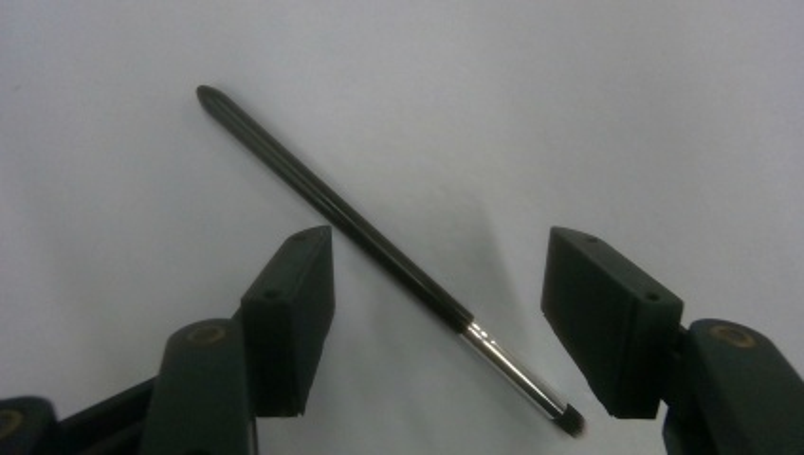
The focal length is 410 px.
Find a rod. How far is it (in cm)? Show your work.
Location: (456, 317)
Edges: (198, 87), (581, 429)
Size in pixels = sqrt((581 - 198)^2 + (429 - 87)^2) = 513 px
Physical size: about 16.2 cm
Distance = focal length * physical size / size in pixels = 410 * 16.2 / 513 = 12.9 cm
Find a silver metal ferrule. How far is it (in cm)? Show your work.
Location: (476, 336)
Edges: (467, 328), (560, 414)
Size in pixels = sqrt((560 - 467)^2 + (414 - 328)^2) = 127 px
Physical size: about 4.3 cm
Distance = focal length * physical size / size in pixels = 410 * 4.3 / 127 = 13.9 cm
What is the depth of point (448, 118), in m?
0.13
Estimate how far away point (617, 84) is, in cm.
13.6
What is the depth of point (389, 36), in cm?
12.8
